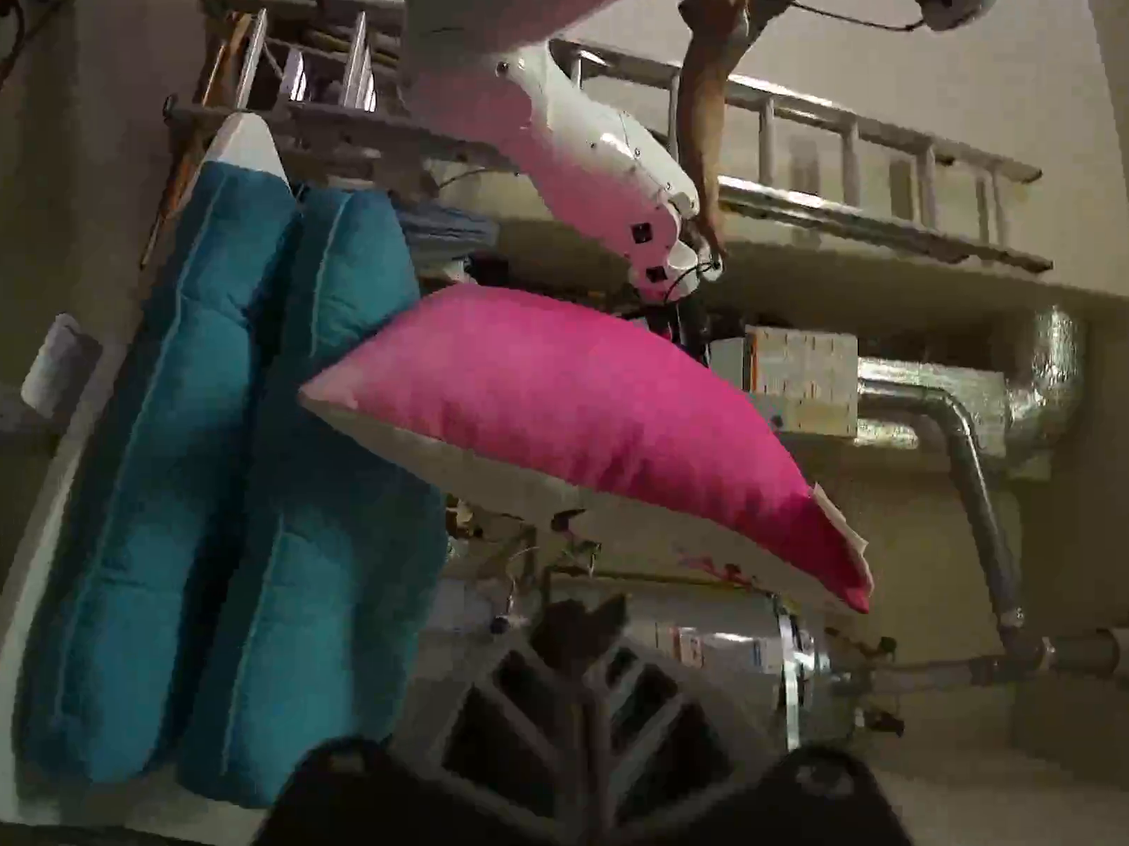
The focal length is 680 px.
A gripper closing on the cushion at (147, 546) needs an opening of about 110 millimetres.
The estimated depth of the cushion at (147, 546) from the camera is 428 millimetres.
